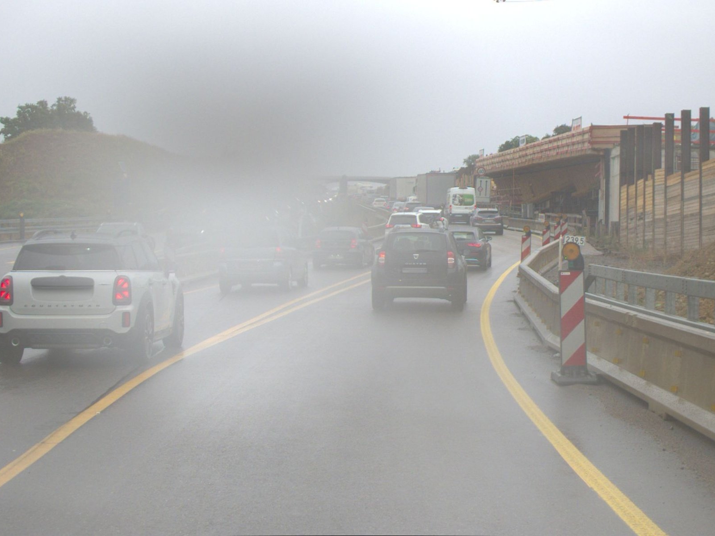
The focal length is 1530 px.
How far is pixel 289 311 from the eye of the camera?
29.4 metres

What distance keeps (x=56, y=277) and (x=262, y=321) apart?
9.56 meters

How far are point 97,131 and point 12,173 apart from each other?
104 centimetres

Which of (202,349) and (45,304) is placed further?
(202,349)

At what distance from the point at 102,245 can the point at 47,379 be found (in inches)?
63.6

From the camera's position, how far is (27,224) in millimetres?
17082

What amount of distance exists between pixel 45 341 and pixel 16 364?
0.42 meters

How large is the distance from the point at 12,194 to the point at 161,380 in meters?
2.66

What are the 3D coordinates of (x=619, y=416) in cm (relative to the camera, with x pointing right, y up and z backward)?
(233, -131, -1363)

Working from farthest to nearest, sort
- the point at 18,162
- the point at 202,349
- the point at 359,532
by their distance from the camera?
1. the point at 202,349
2. the point at 18,162
3. the point at 359,532

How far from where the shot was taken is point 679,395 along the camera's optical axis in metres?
13.1

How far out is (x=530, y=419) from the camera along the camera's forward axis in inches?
646

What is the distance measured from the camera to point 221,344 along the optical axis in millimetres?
21523

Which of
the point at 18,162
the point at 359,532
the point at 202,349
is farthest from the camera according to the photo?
the point at 202,349

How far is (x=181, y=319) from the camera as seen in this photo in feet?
65.1

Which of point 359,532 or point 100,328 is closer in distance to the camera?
point 359,532

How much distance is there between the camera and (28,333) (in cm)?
1721

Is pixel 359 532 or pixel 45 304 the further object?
pixel 45 304

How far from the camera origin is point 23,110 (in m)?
17.1

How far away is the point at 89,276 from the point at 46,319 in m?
0.68

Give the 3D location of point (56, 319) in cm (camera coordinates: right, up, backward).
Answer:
(-337, -57, -1714)

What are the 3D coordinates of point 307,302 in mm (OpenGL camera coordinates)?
(-1064, -724, -32627)

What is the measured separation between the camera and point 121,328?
17.2 m
